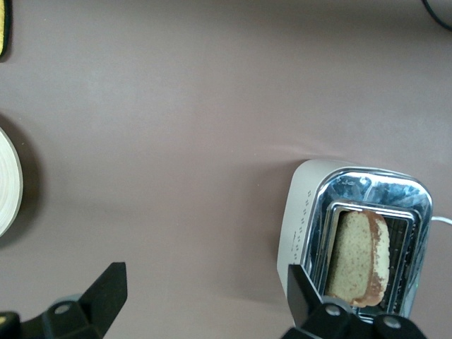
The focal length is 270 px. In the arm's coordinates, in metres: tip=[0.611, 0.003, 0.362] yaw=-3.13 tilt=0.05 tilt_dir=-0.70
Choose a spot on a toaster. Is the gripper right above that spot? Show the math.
Toaster: pixel (328, 188)
Spot straight below the gripper: (227, 185)
Error right in the picture ≈ 0.133 m
Error up in the picture ≈ 0.019 m
Picture right, in the arm's axes = (cos(yaw), sin(yaw)) = (cos(-3.13), sin(-3.13)) = (-1.000, -0.012)
Picture up, in the arm's axes = (-sin(yaw), cos(yaw)) = (0.012, -1.000)
Move = error right × picture right + error up × picture up = 0.133 × (-1.000, -0.012) + 0.019 × (0.012, -1.000) = (-0.133, -0.021) m
Target = tip + move = (0.611, 0.003) + (-0.133, -0.021) = (0.478, -0.018) m
Distance to move = √((-0.133)² + (-0.021)²) = 0.135 m
Lined up (within 0.02 m)? 0.135 ≥ 0.02, so no
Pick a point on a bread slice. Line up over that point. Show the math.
Bread slice: pixel (358, 272)
Spot straight below the gripper: (227, 185)
Error right in the picture ≈ 0.158 m
Error up in the picture ≈ -0.074 m
Picture right, in the arm's axes = (cos(yaw), sin(yaw)) = (cos(-3.13), sin(-3.13)) = (-1.000, -0.012)
Picture up, in the arm's axes = (-sin(yaw), cos(yaw)) = (0.012, -1.000)
Move = error right × picture right + error up × picture up = 0.158 × (-1.000, -0.012) + (-0.074) × (0.012, -1.000) = (-0.159, 0.072) m
Target = tip + move = (0.611, 0.003) + (-0.159, 0.072) = (0.452, 0.075) m
Distance to move = √((-0.159)² + 0.072²) = 0.175 m
Already lined up (within 0.02 m)? 0.175 ≥ 0.02, so no
